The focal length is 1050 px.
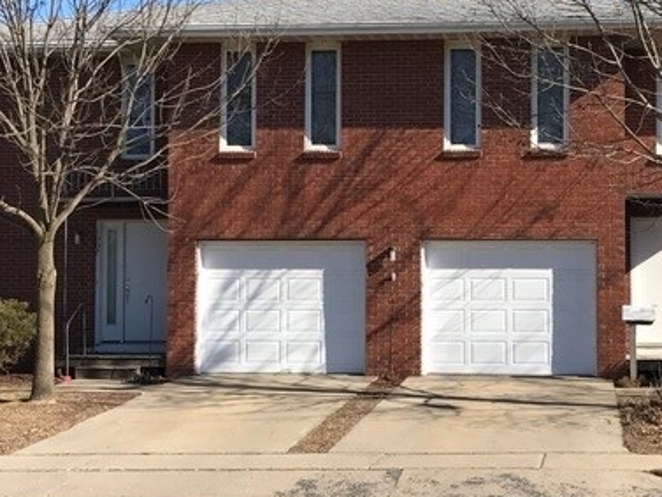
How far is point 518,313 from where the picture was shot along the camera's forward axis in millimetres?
17035

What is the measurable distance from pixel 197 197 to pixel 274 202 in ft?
4.30

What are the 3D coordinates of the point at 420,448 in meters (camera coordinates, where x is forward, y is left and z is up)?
(11.40, -0.98, -2.19)

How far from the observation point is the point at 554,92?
16915 mm

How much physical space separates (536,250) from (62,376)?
8161 mm

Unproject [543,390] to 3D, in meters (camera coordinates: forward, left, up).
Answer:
(15.37, -3.15, -2.11)

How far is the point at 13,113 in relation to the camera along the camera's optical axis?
1625cm

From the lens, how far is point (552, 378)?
54.6 feet

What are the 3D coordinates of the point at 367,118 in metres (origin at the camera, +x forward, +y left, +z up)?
(17.35, -0.61, 2.16)

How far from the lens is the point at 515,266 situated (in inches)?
672

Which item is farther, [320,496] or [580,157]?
[580,157]

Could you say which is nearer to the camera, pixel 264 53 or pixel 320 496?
pixel 320 496

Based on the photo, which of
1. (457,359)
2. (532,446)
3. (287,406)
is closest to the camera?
(532,446)

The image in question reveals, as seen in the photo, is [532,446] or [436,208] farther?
[436,208]

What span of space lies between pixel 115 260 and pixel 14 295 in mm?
1793

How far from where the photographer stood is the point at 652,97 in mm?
16764

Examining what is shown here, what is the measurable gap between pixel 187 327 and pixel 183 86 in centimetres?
402

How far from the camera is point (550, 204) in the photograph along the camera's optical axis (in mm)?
16788

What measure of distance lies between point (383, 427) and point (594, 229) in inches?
231

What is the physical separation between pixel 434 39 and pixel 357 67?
1371 mm

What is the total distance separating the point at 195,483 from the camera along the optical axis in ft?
33.2

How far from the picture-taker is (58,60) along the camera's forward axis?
1713 centimetres

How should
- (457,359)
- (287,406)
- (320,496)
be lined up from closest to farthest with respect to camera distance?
(320,496) < (287,406) < (457,359)
